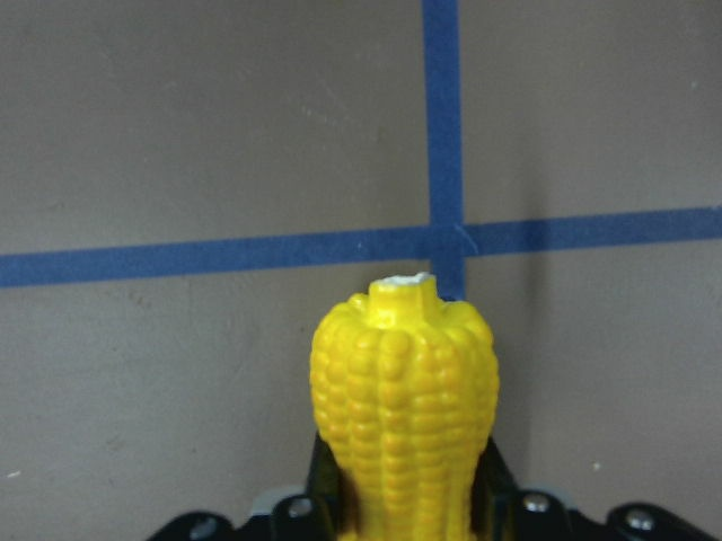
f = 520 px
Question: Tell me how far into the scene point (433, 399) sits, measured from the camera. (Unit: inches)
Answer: About 4.6 inches.

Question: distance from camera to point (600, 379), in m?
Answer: About 0.167 metres.

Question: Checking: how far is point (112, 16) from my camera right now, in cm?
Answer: About 14.1 centimetres.

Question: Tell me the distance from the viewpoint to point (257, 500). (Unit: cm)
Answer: About 16.8 centimetres.

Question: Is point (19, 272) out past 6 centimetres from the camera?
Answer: Yes.

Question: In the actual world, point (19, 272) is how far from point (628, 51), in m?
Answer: About 0.187 metres.

